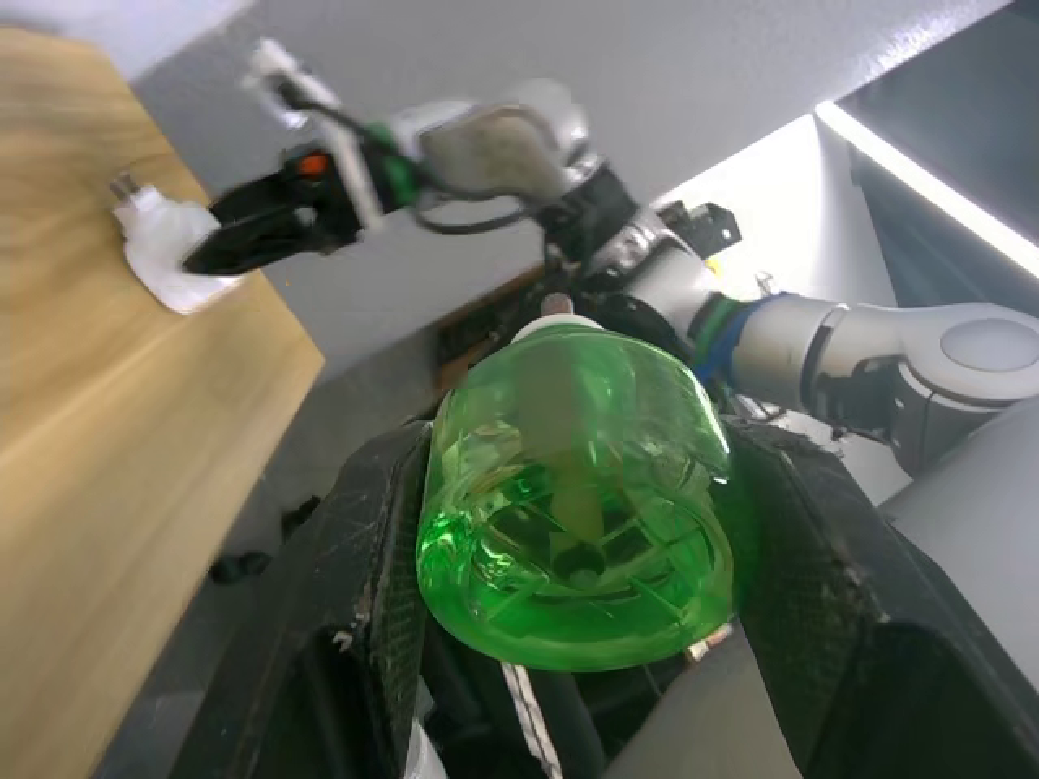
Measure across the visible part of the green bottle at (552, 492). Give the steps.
Actual size ≈ 3.5 cm
Opposite edges: (426, 492), (715, 492)
Size in pixels = 715 - 426 = 289 px
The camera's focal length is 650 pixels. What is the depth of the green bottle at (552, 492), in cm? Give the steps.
Distance from the camera = focal length * actual size / size in pixels = 650 * 3.5 / 289 = 7.9 cm
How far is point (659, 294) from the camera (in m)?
0.38
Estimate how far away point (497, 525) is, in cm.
7.7
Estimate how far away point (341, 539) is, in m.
0.07
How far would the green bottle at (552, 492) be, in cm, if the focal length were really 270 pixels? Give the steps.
Distance from the camera = focal length * actual size / size in pixels = 270 * 3.5 / 289 = 3.3 cm
